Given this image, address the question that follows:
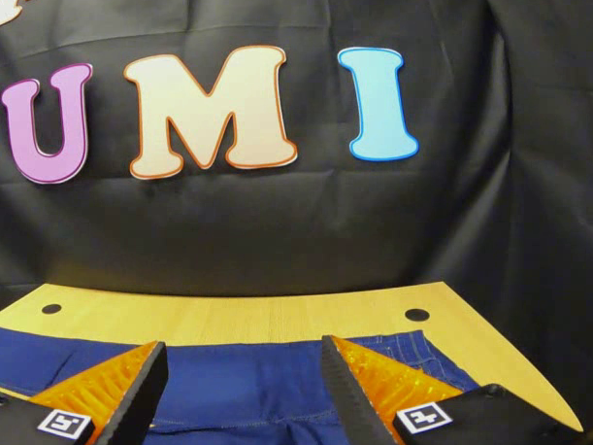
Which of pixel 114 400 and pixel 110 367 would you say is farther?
pixel 110 367

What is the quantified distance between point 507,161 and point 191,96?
34.03 inches

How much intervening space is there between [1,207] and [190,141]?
591 mm

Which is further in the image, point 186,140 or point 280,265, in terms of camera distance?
point 280,265

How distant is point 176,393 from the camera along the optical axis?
378mm

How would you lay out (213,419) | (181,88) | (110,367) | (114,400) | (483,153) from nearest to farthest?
1. (114,400)
2. (110,367)
3. (213,419)
4. (181,88)
5. (483,153)

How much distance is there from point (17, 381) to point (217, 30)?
0.928 metres

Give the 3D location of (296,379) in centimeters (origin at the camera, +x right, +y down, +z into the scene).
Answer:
(1.0, 27.8, 43.3)

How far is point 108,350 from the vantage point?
1.489 feet

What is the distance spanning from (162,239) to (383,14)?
2.869 feet

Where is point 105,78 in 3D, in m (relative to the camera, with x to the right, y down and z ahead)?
(-0.432, -0.384, 0.552)

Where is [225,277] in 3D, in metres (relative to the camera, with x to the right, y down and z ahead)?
(-0.169, 0.153, 0.736)

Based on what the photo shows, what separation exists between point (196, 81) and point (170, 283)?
1.823ft

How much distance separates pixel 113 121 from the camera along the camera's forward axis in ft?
1.925

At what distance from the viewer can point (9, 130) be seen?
20.46 inches

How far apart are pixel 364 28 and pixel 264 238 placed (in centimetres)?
65.0

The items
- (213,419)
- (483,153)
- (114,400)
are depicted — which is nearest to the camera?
(114,400)

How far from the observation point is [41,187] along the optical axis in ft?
1.917

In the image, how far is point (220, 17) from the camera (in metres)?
0.576

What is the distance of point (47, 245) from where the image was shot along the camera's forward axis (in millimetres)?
629

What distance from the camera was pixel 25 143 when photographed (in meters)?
0.538

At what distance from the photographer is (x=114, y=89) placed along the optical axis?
0.566 m

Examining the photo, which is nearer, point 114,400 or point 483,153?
point 114,400
